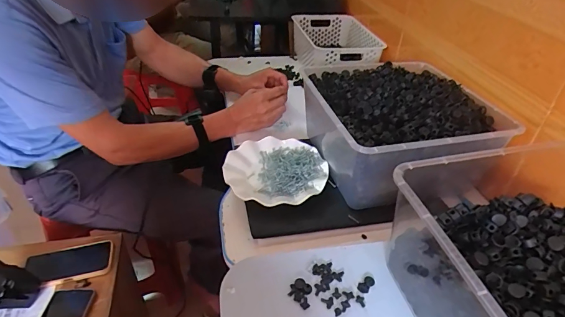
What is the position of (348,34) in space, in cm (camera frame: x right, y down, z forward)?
(22.2, -42.0, 123.2)

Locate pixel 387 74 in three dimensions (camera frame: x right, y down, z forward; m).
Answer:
(0.212, -0.171, 0.737)

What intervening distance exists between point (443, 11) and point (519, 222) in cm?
51.8

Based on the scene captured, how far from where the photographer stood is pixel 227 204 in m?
0.633

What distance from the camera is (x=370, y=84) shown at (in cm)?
73.0

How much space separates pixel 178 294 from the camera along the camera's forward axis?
1101mm

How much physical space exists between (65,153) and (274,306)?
0.608m

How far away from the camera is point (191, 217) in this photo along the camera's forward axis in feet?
2.644

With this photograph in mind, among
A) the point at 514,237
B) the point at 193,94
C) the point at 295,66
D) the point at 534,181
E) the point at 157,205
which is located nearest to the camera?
the point at 514,237

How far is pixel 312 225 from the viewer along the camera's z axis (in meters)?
0.574

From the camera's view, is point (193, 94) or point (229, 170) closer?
point (229, 170)

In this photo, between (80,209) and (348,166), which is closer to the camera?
(348,166)

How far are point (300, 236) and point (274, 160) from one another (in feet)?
0.559

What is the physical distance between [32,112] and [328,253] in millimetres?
547

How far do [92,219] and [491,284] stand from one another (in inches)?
30.47

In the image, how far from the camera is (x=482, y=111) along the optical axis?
2.076 ft

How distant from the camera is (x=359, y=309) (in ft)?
1.349

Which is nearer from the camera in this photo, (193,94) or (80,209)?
(80,209)

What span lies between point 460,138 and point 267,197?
12.25 inches

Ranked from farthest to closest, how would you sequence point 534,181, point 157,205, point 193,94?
point 193,94 → point 157,205 → point 534,181

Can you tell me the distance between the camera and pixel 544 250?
0.426 meters

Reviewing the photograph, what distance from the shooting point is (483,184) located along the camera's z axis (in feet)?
2.058

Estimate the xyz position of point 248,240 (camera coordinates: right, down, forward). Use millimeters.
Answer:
(-53, 128, 565)
